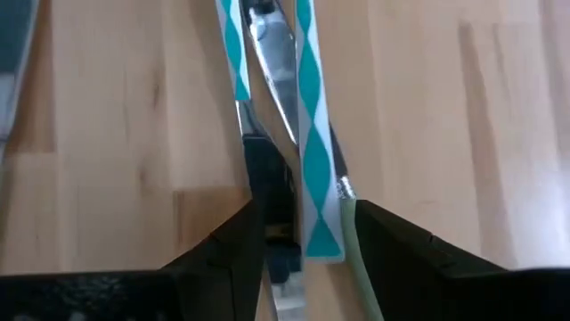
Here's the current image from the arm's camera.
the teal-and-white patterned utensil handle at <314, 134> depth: 0.12m.
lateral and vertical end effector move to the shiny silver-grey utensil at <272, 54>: Left by 0.02m, up by 0.05m.
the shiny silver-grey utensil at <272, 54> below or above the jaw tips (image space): Above.
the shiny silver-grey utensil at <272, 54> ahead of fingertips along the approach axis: 0.03m.
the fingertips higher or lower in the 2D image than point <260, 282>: Higher.
